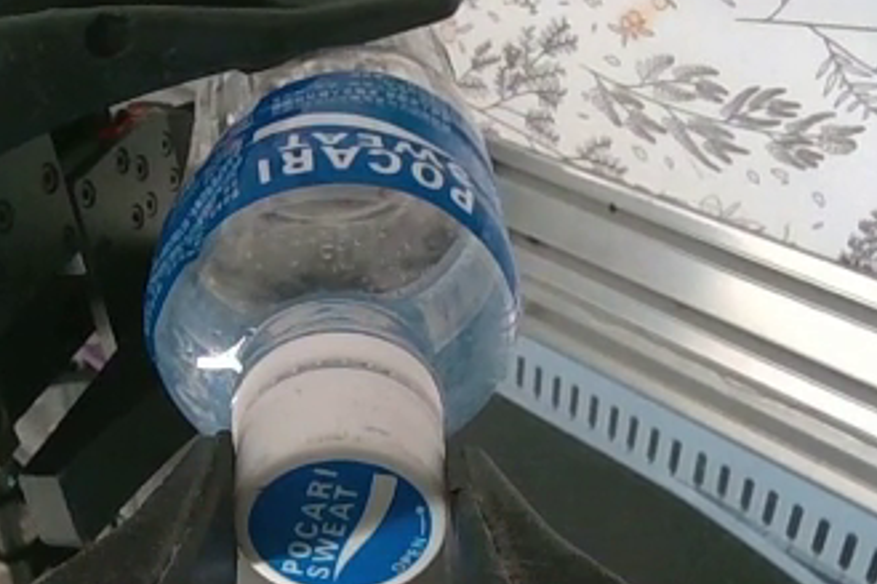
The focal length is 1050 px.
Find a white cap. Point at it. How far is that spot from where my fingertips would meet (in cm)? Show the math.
Where the fingertips would meet: pixel (347, 467), depth: about 14.9 cm
White cap: pixel (339, 409), depth: about 13.5 cm
Forward = object depth - fingertip depth = 13.5 - 14.9 = -1.4 cm
Right of the fingertips: about -0.1 cm
Down from the fingertips: about -0.9 cm
Straight-line distance = sqrt(forward^2 + right^2 + down^2) = sqrt((-1.4)^2 + (-0.1)^2 + (-0.9)^2) = 1.7 cm
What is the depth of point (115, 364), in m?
0.23
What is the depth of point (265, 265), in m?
0.16
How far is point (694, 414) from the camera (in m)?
0.43
